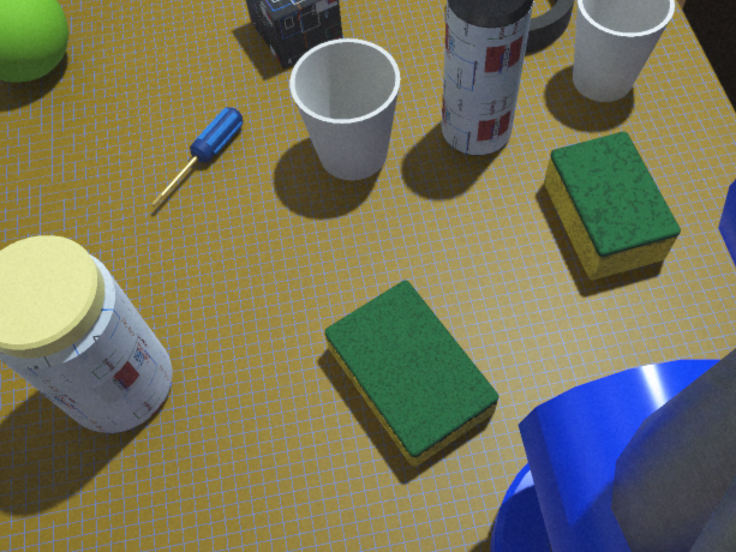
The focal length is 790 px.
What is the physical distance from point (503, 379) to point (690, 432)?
0.24 meters

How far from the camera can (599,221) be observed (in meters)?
0.51

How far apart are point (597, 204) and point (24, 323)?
13.85 inches

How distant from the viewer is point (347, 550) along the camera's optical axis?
45.8 centimetres

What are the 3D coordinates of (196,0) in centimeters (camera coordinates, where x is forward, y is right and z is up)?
(68.2, -14.7, 23.6)

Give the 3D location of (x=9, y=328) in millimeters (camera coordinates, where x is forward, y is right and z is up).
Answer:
(388, -176, -26)

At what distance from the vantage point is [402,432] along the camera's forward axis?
46.1 centimetres

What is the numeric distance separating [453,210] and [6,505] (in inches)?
13.77

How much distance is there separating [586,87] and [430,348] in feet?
0.83

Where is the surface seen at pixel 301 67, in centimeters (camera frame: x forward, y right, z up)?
(53.8, -4.5, 14.1)

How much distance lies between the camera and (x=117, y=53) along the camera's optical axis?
0.66 meters

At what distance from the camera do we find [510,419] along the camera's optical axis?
0.49 metres

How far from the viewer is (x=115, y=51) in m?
0.66

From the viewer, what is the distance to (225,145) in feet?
1.99

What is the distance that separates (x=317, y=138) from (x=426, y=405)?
7.84 inches

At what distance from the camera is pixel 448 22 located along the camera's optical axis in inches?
19.48

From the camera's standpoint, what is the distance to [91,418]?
1.537 feet
